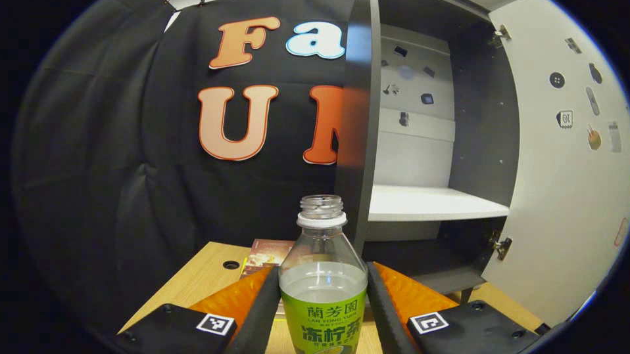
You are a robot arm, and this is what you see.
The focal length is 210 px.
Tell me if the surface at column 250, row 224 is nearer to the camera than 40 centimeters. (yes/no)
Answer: no
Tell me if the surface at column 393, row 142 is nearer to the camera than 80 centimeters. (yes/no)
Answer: yes
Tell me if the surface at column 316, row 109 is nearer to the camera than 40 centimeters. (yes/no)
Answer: no
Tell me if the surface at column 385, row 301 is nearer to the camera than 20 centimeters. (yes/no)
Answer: yes
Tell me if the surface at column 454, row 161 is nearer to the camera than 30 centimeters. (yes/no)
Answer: no
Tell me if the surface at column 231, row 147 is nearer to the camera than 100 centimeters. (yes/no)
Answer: yes
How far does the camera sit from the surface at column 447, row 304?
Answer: roughly 7.4 centimeters
